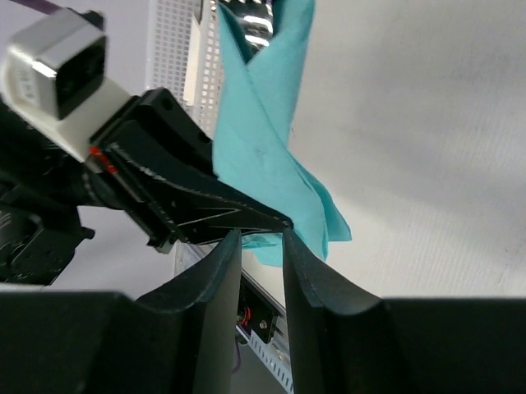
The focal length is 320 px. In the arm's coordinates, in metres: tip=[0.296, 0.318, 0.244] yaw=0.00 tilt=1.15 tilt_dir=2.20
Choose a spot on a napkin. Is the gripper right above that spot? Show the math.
Napkin: at (255, 163)
Going straight down, the gripper lands at: (466, 210)
Error right in the picture ~ -0.028 m
Error up in the picture ~ 0.037 m
Picture right, in the arm's axes = (cos(yaw), sin(yaw)) = (cos(0.00), sin(0.00)) = (1.000, 0.000)
Picture up, in the arm's axes = (-sin(yaw), cos(yaw)) = (0.000, 1.000)
Move = error right * picture right + error up * picture up = -0.028 * (1.000, 0.000) + 0.037 * (0.000, 1.000) = (-0.028, 0.037) m
Goal = tip + move = (0.296, 0.318) + (-0.028, 0.037) = (0.268, 0.355) m
Distance to move = sqrt((-0.028)**2 + 0.037**2) = 0.046 m
Lined up (within 0.02 m)? 0.046 >= 0.02, so no
